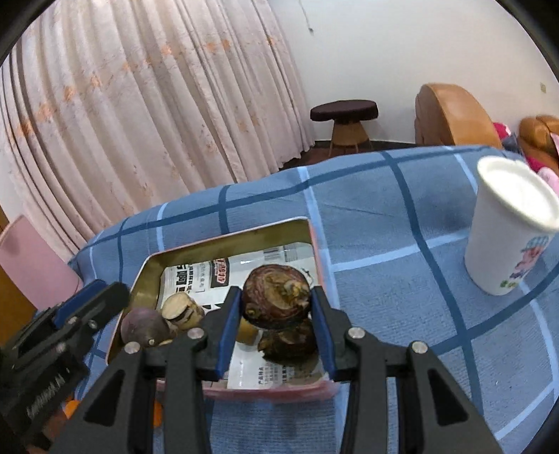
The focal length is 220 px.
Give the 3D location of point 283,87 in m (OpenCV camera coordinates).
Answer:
(0.049, -1.345, 1.779)

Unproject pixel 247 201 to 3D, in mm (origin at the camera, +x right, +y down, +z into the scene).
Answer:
(-37, -30, 253)

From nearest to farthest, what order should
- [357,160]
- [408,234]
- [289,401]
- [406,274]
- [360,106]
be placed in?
[289,401] → [406,274] → [408,234] → [357,160] → [360,106]

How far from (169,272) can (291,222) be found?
0.553ft

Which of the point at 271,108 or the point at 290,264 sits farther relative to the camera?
the point at 271,108

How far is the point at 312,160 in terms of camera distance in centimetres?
214.3

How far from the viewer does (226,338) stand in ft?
0.25

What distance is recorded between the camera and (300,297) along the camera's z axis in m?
0.10

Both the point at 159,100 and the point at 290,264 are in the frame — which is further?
the point at 159,100

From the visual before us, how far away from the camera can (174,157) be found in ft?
3.66

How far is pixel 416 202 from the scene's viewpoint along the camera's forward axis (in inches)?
7.83

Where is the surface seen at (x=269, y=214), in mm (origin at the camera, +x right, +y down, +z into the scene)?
(-11, -13, 242)

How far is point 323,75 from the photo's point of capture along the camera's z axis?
1.85m

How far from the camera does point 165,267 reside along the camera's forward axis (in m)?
0.25

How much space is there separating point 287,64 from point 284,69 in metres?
0.09

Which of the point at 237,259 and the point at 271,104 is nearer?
the point at 237,259

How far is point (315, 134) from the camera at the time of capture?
2.37m

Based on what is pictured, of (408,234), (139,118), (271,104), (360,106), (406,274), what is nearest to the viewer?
(406,274)

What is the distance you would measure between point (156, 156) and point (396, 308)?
1.24m

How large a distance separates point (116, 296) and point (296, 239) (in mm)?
173

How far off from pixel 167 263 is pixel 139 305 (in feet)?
0.22

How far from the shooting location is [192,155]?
1236 millimetres

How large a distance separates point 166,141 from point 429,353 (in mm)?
1332
